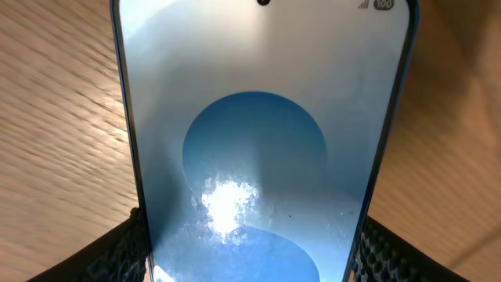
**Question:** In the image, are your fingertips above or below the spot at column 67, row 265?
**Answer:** above

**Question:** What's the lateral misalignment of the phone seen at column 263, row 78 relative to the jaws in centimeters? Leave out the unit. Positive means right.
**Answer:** 0.4

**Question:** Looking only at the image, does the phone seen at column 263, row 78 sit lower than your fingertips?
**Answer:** no

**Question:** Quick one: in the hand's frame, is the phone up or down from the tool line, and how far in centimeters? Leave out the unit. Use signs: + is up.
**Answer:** 5.6

